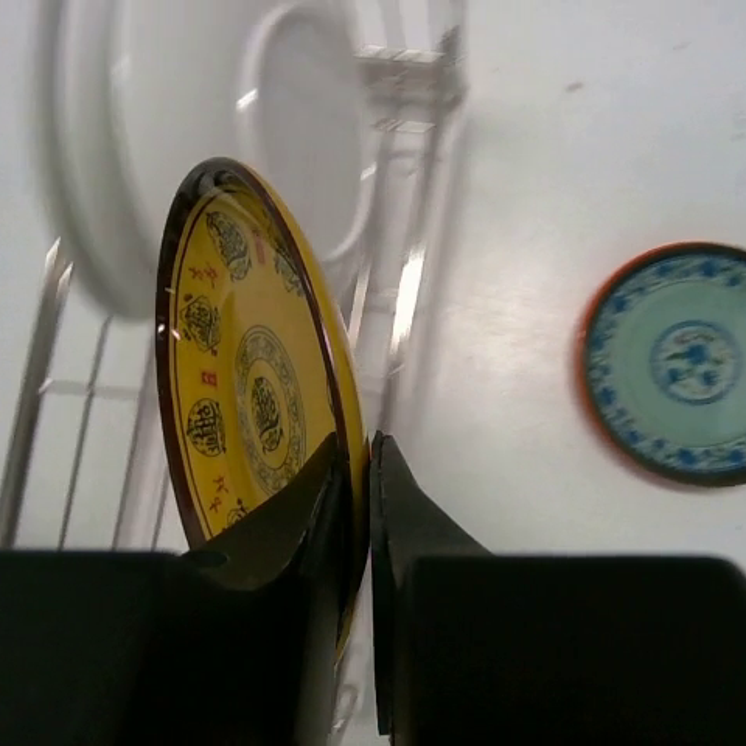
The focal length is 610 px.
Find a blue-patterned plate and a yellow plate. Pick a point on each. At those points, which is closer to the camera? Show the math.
Blue-patterned plate: pixel (706, 348), depth ≈ 38.0 cm
Yellow plate: pixel (254, 364), depth ≈ 19.1 cm
Depths: 19.1 < 38.0
Closer to the camera: yellow plate
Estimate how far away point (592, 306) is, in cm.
39.2
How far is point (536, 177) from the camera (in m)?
0.414
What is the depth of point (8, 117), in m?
0.465
